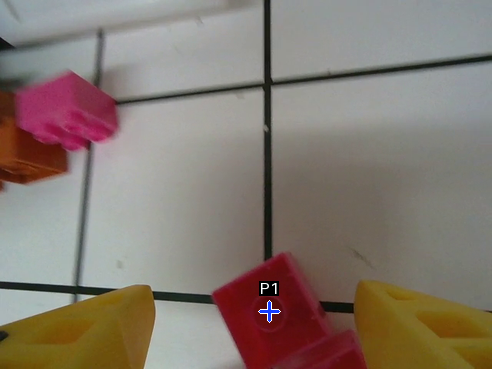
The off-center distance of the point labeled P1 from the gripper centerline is 0.7 cm right.
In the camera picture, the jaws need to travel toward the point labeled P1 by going down.
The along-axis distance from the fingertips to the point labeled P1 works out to 1.4 cm.
